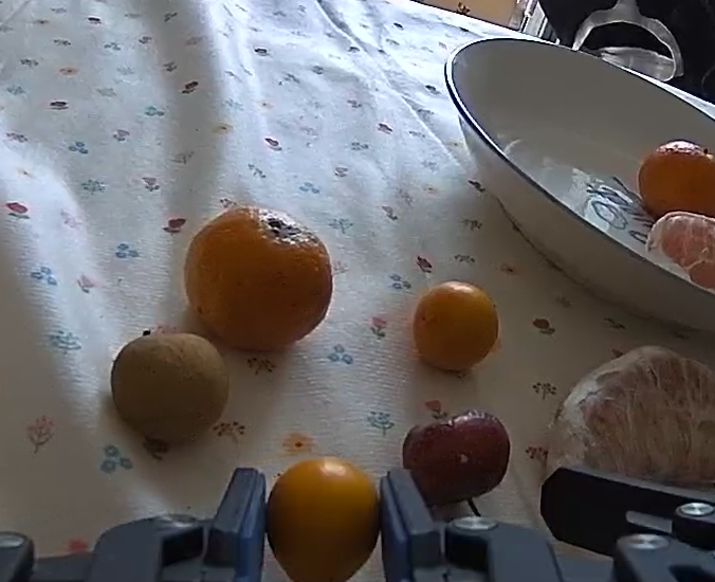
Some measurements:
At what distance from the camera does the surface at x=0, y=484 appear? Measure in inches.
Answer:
Approx. 6.1 inches.
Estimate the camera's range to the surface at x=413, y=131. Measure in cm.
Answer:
Approx. 34.5 centimetres.
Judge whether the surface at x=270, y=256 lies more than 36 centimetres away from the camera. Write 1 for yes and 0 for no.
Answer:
0
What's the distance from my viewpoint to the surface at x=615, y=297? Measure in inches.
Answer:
Approx. 10.8 inches.
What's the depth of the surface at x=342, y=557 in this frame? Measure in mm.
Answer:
Approx. 132 millimetres.
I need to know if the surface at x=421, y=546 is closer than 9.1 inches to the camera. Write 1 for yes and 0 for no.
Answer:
1
